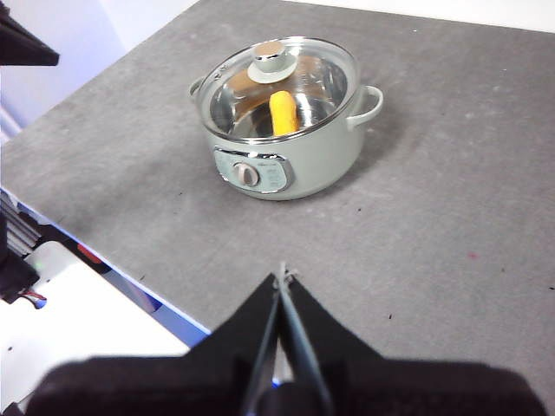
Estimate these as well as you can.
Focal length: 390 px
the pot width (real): 236 mm
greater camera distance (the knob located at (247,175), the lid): the lid
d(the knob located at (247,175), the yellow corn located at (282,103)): 150 mm
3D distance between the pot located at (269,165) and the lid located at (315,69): 195 mm
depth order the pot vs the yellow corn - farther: the yellow corn
